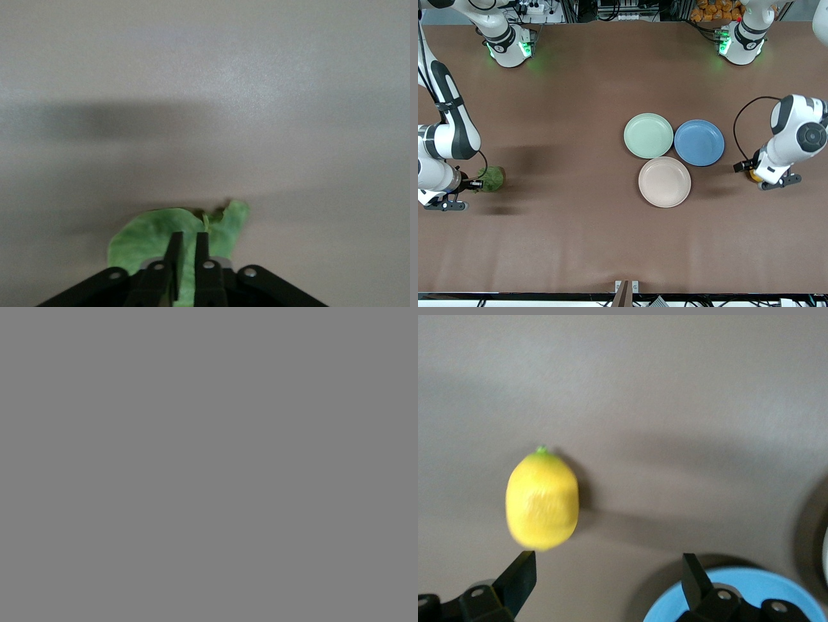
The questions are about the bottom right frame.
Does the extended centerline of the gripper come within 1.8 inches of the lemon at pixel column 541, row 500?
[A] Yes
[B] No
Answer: B
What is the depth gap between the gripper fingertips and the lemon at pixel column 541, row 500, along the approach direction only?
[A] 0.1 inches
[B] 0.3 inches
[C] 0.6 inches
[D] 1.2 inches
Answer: D
